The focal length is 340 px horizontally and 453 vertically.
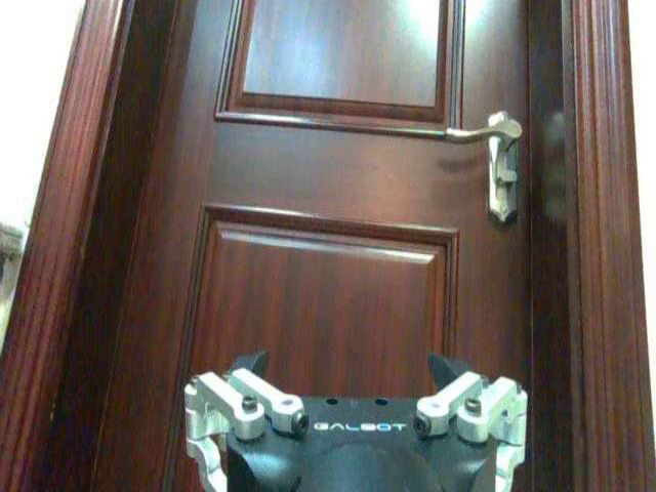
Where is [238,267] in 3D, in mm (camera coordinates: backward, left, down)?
(-559, 159, 21)

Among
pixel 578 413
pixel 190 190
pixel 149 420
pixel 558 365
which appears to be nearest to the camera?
pixel 578 413

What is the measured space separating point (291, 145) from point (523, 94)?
0.41m

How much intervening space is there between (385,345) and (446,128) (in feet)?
0.98

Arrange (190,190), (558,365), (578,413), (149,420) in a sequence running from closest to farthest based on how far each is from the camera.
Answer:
(578,413) → (558,365) → (149,420) → (190,190)

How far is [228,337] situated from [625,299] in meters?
0.55

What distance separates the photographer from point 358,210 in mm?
562

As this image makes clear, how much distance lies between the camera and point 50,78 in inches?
19.93

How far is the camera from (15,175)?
46.6 cm

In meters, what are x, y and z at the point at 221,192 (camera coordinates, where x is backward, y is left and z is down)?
(-0.581, 0.194, -0.076)

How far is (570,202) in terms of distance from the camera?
1.456 feet

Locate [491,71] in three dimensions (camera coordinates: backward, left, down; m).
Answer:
(-0.587, -0.283, -0.239)

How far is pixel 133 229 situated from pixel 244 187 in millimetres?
196

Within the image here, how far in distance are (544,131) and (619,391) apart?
0.29 meters

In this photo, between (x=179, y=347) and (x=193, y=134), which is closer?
(x=179, y=347)

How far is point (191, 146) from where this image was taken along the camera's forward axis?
1.964 feet

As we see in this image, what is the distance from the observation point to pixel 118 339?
1.785ft

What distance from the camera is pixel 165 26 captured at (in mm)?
617

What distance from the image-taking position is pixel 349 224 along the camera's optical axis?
22.00 inches

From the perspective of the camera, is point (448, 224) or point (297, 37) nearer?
point (448, 224)

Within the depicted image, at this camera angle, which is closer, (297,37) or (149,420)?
(149,420)

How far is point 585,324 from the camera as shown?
40.8 cm

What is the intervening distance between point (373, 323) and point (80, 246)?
0.44 metres
